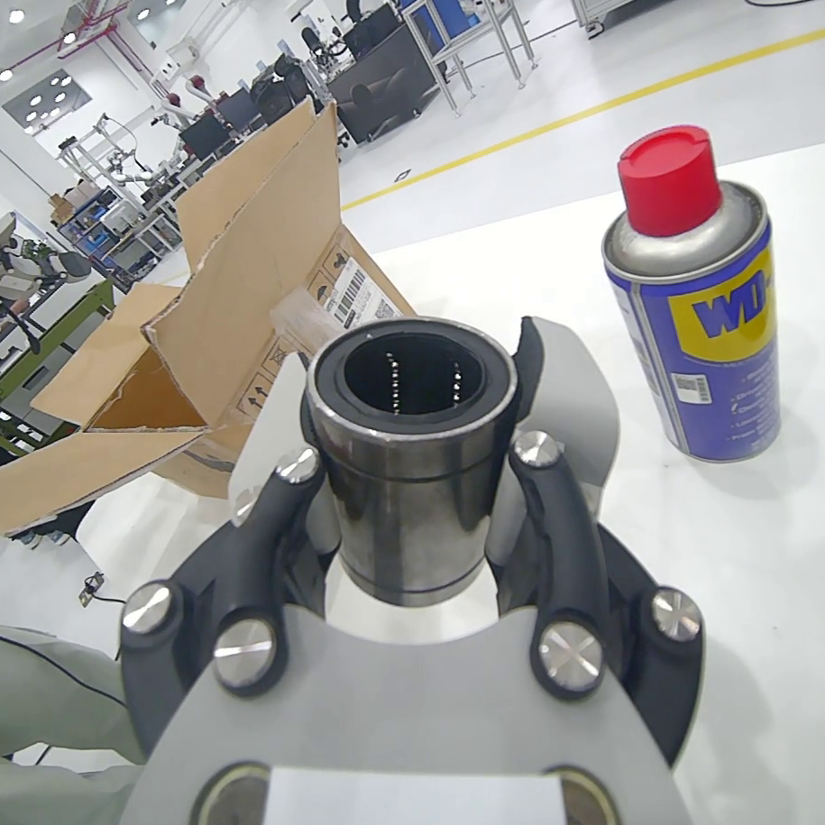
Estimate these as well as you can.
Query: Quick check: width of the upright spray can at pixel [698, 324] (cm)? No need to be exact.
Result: 6cm
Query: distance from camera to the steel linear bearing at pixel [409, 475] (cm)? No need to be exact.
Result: 9cm
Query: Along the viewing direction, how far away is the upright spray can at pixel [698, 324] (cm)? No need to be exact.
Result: 18cm
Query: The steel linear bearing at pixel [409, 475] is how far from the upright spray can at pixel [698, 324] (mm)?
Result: 152mm
